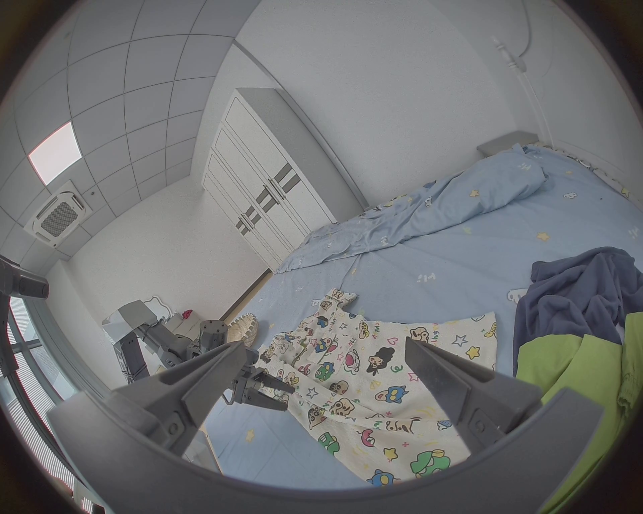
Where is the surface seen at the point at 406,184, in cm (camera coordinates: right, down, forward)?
(78.1, -66.9, 142.2)

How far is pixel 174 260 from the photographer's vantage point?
267.1cm

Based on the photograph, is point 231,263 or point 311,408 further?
point 231,263

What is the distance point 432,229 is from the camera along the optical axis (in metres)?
0.538

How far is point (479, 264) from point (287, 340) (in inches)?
22.06

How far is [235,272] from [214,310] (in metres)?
0.876

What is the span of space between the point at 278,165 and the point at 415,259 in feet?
4.432

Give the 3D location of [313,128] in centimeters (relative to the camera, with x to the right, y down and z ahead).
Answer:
(-7.1, -126.6, 146.5)

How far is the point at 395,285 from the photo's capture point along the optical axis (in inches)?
18.37

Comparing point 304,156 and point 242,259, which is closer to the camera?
point 304,156

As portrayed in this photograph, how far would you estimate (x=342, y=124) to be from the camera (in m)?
1.335

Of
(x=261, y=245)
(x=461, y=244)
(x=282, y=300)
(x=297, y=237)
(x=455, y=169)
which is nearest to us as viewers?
(x=461, y=244)

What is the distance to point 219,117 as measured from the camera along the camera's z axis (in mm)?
1797

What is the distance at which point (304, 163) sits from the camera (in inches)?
53.36

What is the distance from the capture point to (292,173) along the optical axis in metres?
1.355

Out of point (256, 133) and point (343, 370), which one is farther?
point (256, 133)

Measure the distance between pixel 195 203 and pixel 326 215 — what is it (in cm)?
322.9

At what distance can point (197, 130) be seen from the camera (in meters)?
2.104

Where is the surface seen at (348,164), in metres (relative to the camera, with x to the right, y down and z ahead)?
(0.272, -0.920, 1.574)

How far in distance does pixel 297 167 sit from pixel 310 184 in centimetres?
17.6

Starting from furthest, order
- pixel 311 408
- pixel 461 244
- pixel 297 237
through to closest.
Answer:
pixel 297 237 > pixel 461 244 > pixel 311 408

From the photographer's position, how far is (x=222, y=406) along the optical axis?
42.9 centimetres

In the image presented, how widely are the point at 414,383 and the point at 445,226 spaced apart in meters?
0.497
